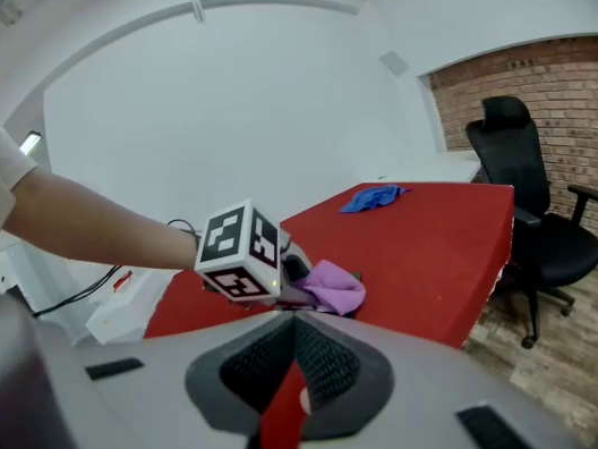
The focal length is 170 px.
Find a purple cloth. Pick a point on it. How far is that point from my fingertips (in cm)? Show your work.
Where the fingertips would meet: at (279, 306), depth ≈ 10.7 cm
Purple cloth: at (332, 288), depth ≈ 25.8 cm
Forward = object depth - fingertip depth = 25.8 - 10.7 = 15.1 cm
Right of the fingertips ≈ 7.4 cm
Down from the fingertips ≈ 4.6 cm
Distance = √(forward² + right² + down²) = √(15.1² + 7.4² + 4.6²) = 17.4 cm
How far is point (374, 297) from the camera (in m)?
0.267
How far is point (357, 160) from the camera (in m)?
0.998
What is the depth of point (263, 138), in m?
0.794
